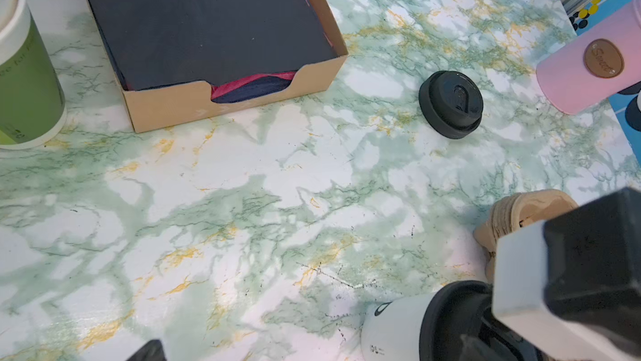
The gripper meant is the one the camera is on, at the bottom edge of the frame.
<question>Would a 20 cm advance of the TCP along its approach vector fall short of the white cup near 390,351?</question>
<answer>No</answer>
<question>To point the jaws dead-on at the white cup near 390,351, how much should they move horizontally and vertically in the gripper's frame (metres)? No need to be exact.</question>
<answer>right by 0.06 and down by 0.12</answer>
